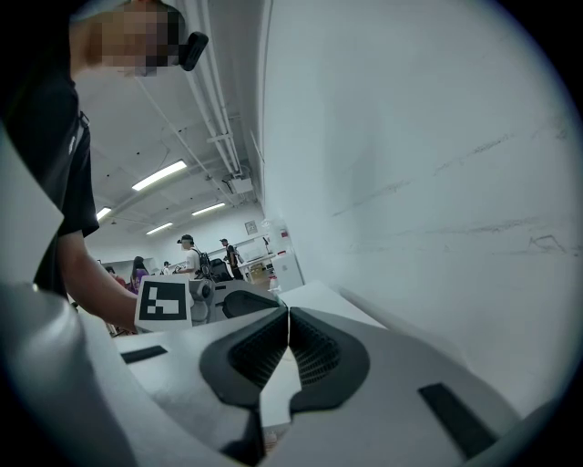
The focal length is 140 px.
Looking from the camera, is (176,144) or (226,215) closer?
(176,144)

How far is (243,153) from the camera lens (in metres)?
2.964

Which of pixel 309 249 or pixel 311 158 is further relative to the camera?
pixel 309 249

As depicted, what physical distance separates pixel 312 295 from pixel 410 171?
55.9 cm

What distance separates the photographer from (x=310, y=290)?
0.637 meters

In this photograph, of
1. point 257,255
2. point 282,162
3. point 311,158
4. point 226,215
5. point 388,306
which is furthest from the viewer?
point 226,215

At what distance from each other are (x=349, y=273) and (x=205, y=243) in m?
5.025

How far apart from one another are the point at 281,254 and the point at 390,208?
4.751 ft

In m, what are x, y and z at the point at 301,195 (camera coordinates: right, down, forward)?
(0.062, -0.244, 0.839)

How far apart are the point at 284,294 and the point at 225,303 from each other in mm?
536

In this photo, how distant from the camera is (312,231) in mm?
842

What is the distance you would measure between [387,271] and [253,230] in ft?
14.656

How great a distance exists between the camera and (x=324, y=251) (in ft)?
2.481

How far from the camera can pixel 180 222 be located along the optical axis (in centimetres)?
417.1

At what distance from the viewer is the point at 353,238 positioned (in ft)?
1.502

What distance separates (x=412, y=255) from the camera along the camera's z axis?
248 millimetres

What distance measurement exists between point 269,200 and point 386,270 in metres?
2.277

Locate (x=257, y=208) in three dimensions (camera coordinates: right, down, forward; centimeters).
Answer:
(-116.0, -89.8, 458.0)

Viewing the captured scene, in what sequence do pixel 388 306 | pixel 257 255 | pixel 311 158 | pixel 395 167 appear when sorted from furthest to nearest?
pixel 257 255 → pixel 311 158 → pixel 388 306 → pixel 395 167

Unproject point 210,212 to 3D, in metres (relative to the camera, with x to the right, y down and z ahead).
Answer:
(-2.819, -0.792, 4.387)

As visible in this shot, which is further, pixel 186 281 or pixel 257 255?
pixel 257 255

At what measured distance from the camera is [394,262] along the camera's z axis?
30.3 centimetres

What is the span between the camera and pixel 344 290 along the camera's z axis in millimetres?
640
